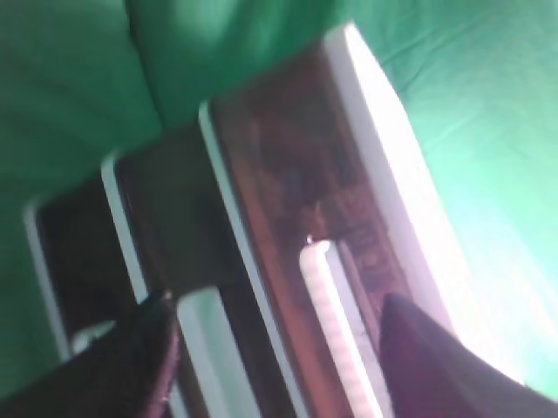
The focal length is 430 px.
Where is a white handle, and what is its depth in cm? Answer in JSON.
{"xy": [336, 331], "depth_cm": 21.9}
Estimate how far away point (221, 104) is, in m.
0.28
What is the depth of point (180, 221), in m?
0.28
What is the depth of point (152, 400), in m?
0.10
